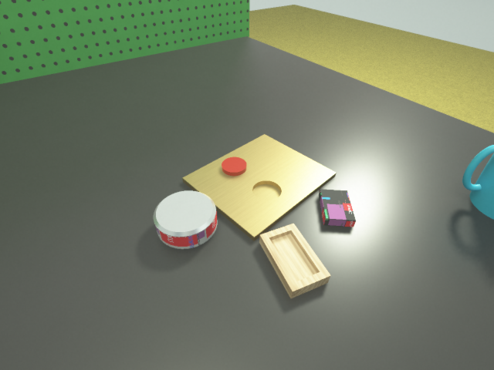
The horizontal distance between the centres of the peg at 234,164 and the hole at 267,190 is 7.9 centimetres.
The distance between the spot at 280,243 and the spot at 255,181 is 13.0 centimetres.
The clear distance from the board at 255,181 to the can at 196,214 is 0.8 centimetres.
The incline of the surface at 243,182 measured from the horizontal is 0°.
